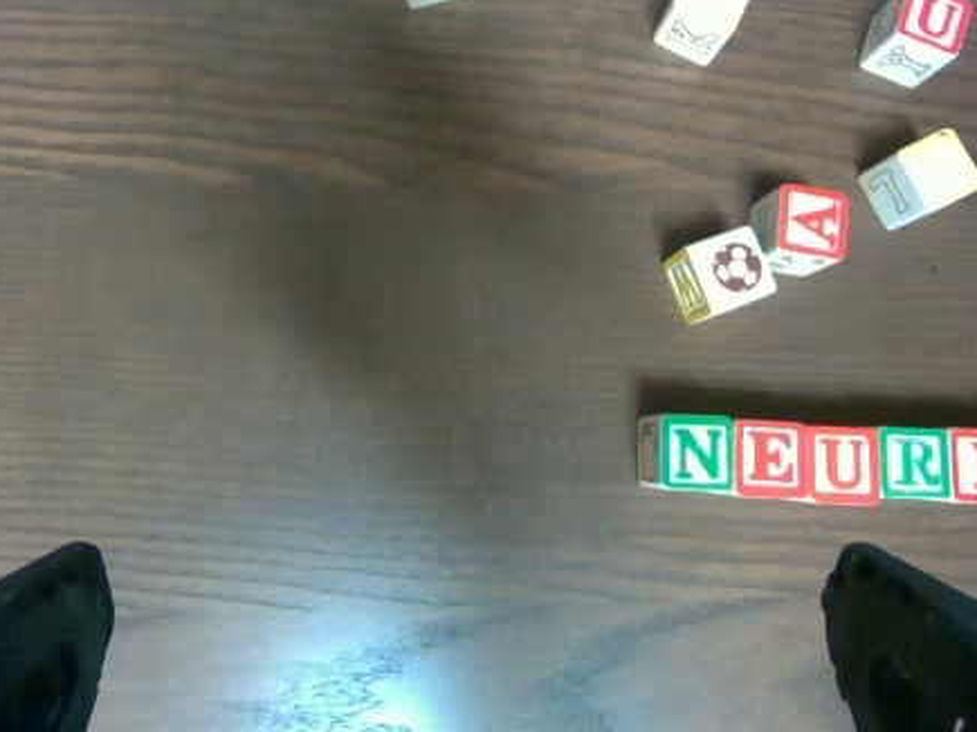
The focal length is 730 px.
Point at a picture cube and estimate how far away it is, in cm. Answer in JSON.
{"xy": [921, 23], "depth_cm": 32.4}
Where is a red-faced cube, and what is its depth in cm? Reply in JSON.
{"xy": [802, 214], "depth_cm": 30.5}
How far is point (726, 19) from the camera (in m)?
0.319
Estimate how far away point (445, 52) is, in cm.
33.9
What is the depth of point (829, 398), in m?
0.324
